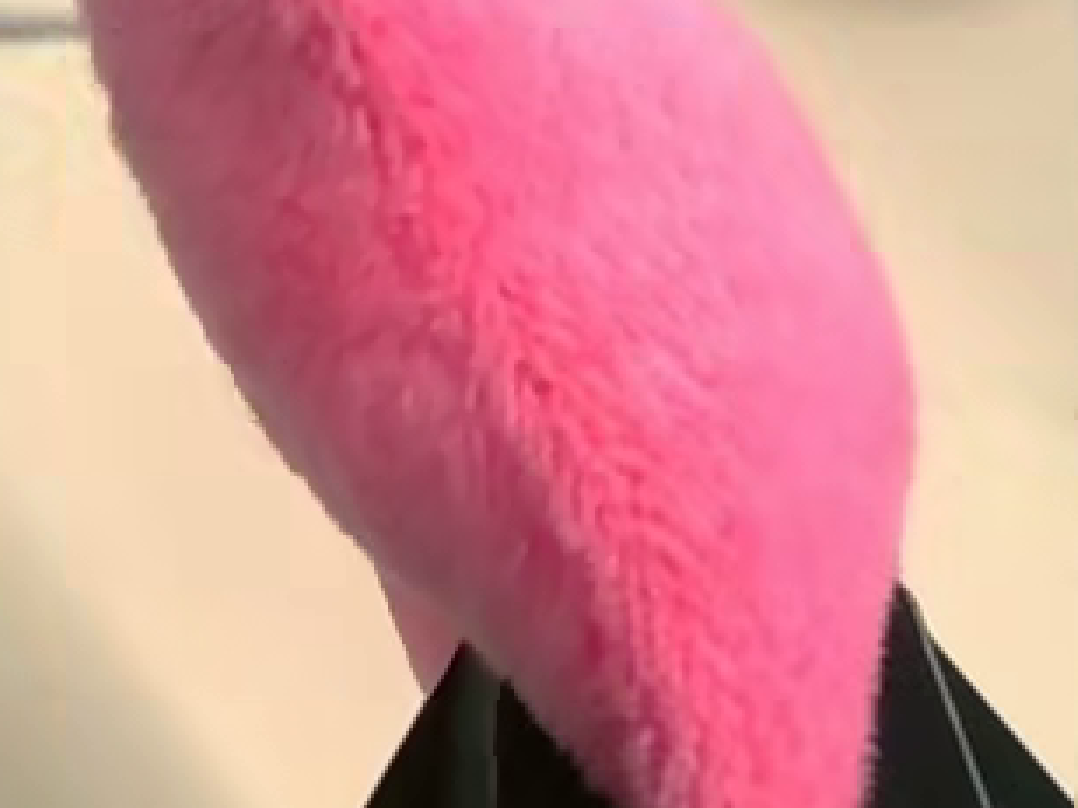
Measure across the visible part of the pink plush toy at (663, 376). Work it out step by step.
Physical size: about 2.9 cm
Edge pixels: (351, 533), (880, 269)
Apparent size = sqrt((880 - 351)^2 + (533 - 269)^2) = 591 px
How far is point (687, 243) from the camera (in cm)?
6.2
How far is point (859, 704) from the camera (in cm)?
6.3
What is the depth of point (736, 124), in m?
0.065
